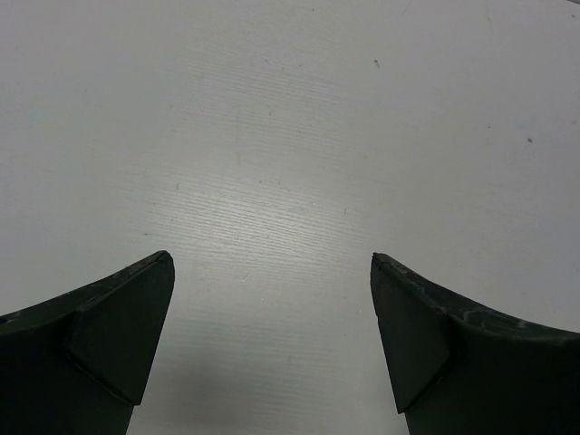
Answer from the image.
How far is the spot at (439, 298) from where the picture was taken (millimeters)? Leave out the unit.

94

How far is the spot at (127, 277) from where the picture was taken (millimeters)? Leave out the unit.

109

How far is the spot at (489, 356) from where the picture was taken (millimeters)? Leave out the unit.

64

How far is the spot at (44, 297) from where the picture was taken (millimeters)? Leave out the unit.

298

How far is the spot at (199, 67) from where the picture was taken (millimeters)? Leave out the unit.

359

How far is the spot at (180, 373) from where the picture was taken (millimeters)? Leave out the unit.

306

